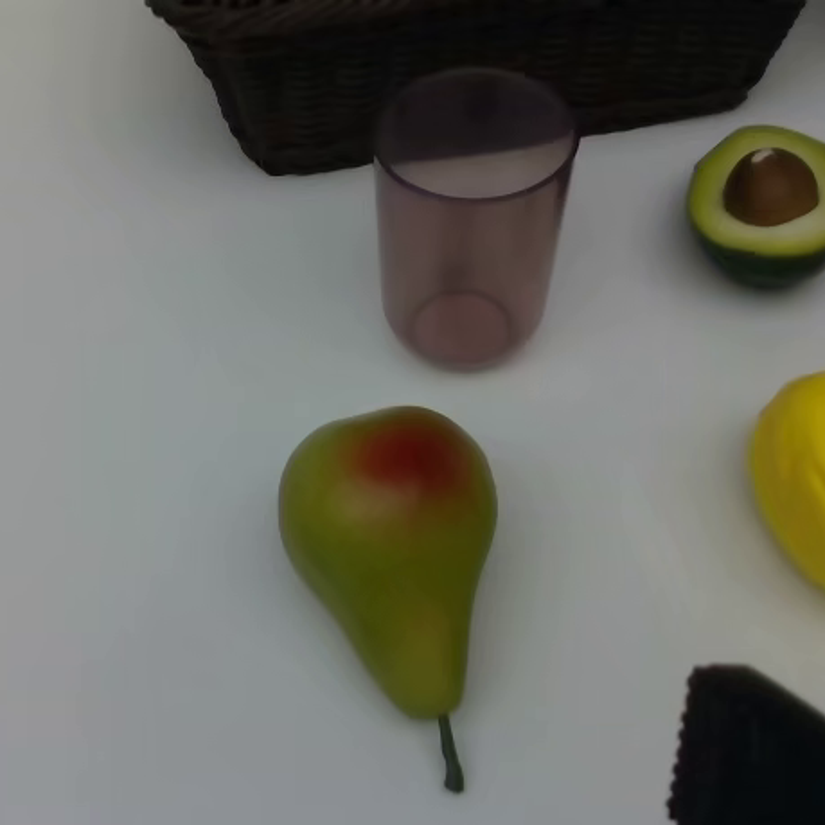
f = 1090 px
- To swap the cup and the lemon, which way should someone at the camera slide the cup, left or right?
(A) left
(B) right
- B
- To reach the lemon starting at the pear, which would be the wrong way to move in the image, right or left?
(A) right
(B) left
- B
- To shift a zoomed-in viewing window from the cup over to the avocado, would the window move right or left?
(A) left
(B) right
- B
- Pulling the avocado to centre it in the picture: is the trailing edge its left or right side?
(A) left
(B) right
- B
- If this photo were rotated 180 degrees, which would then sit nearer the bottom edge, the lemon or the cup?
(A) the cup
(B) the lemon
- A
